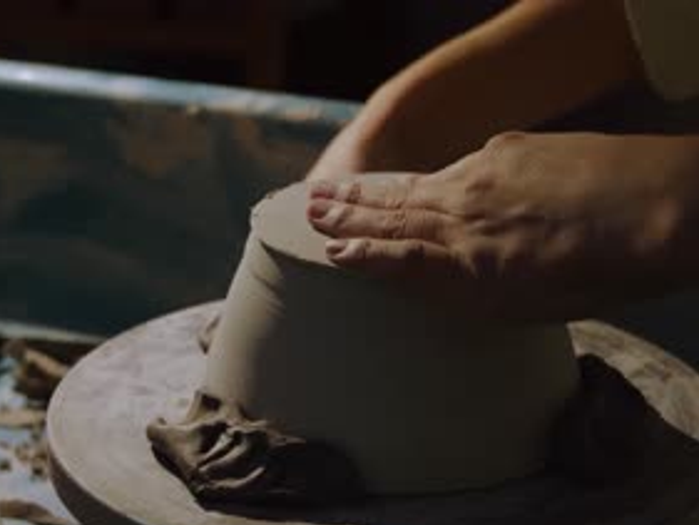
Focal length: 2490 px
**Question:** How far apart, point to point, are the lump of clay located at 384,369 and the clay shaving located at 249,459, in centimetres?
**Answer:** 7.2cm

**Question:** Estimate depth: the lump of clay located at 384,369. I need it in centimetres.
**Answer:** 110.0cm

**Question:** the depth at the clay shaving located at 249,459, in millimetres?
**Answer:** 1103mm

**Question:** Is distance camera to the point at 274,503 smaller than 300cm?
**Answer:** yes

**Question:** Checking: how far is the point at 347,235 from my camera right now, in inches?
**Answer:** 43.2in

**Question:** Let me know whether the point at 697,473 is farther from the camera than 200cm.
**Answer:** no

